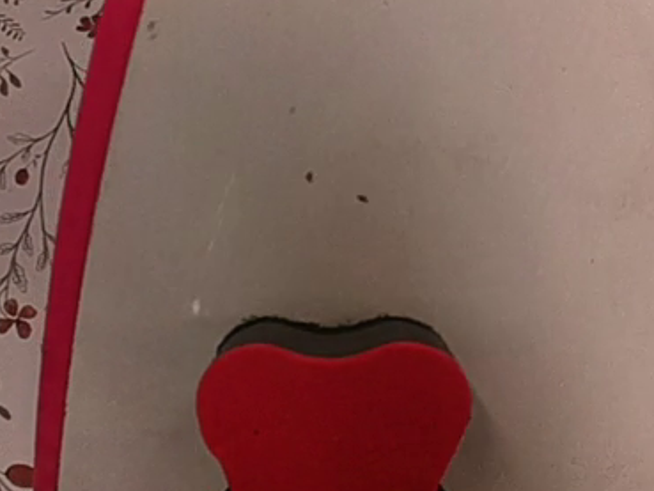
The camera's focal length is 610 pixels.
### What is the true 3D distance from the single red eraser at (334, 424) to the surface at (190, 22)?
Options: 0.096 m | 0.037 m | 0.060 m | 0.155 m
0.060 m

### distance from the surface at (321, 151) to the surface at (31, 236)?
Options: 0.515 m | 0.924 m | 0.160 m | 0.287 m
0.160 m

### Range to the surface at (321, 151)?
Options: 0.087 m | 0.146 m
0.087 m

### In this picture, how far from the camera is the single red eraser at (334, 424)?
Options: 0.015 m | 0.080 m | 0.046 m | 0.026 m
0.080 m

